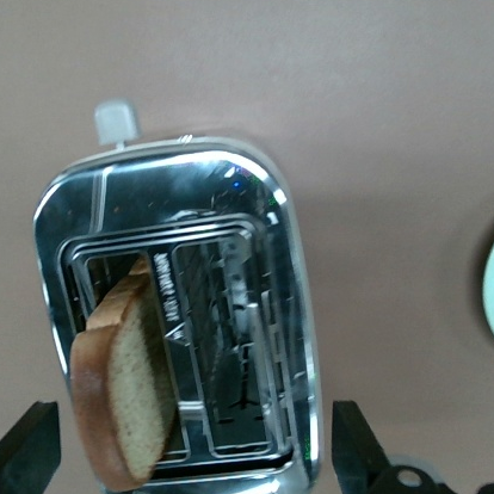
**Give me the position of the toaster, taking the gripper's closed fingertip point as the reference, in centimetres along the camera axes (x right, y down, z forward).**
(-0.6, -7.8, 8.5)

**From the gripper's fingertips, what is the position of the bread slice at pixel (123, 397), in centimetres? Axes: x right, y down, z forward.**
(-4.5, 2.4, 8.2)

